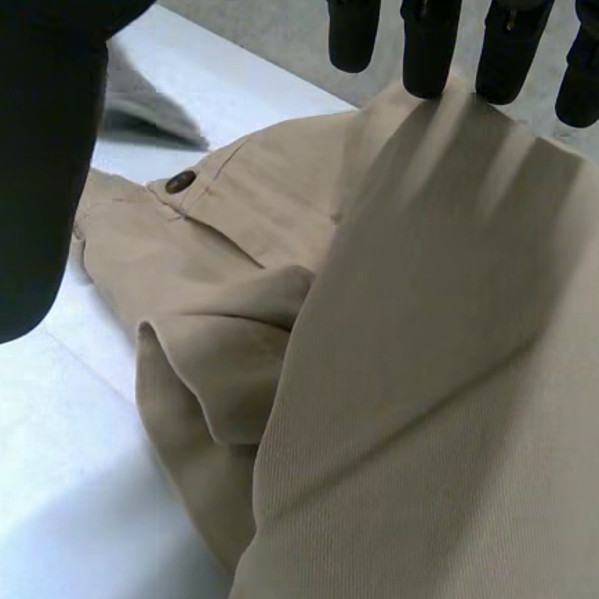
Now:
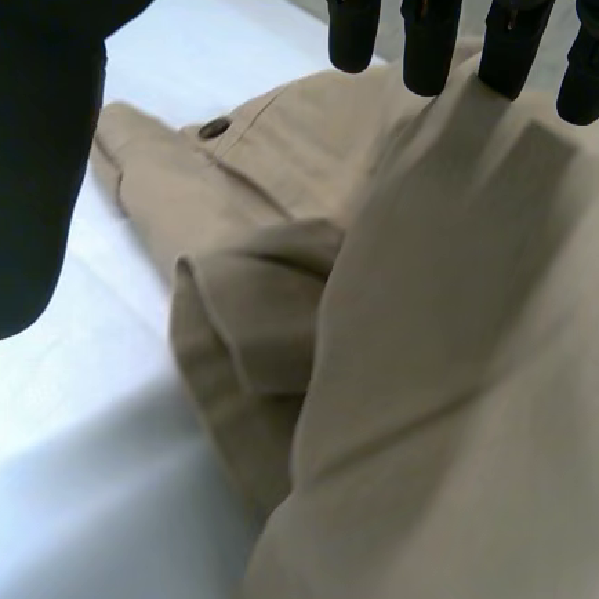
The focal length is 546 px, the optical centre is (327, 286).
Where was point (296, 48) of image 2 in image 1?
[259, 99]
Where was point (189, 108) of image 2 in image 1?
[156, 164]
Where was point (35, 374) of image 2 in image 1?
[3, 451]
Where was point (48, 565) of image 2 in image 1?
out of view
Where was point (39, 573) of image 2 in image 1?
out of view
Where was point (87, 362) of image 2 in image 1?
[57, 433]
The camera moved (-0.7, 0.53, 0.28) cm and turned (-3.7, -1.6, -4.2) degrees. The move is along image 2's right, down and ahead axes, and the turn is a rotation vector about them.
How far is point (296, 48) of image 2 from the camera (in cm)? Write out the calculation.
In image 1: (259, 99)
Lens distortion: small
Corrected for the turn = (259, 99) rotated by (3.7, 1.6, 4.2) degrees = (288, 55)
Parallax in x = 288 - 296 = -8 px, too small to triangulate
Estimated depth ≈ 57.7 cm
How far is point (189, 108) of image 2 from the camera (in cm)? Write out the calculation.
In image 1: (156, 164)
Lens distortion: small
Corrected for the turn = (156, 164) rotated by (3.7, 1.6, 4.2) degrees = (181, 116)
Parallax in x = 181 - 189 = -8 px, too small to triangulate
Estimated depth ≈ 38.6 cm
